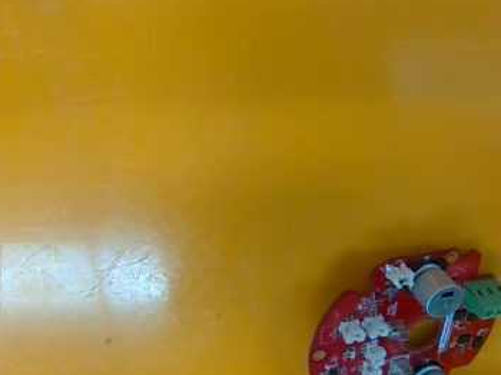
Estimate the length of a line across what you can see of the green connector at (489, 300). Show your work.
Physical size ≈ 1.7 cm
Opposite edges: (489, 276), (489, 318)
Size in pixels = 318 - 276 = 42 px
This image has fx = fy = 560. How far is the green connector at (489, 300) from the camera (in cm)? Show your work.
Distance from the camera = focal length × physical size / size in pixels = 560 × 1.7 / 42 = 22.7 cm
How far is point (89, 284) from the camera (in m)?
0.232
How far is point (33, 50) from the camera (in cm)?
18.8
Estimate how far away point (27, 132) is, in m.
0.201
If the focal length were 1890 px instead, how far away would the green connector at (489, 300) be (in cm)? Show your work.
Distance from the camera = focal length × physical size / size in pixels = 1890 × 1.7 / 42 = 76.5 cm
